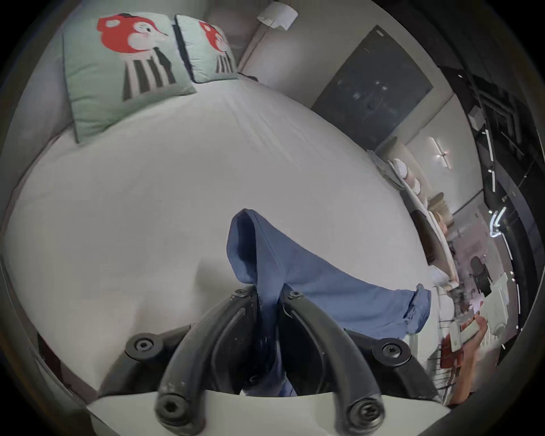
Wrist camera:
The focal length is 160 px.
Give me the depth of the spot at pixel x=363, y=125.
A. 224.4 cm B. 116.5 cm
A
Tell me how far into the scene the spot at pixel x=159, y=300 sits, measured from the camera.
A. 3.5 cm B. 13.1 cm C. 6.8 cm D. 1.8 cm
B
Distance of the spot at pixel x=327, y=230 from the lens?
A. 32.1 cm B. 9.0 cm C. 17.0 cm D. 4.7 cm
A
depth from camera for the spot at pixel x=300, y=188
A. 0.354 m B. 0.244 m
A
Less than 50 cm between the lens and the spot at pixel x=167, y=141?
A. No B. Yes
B
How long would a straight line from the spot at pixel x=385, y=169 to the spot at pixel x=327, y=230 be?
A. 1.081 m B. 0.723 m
A
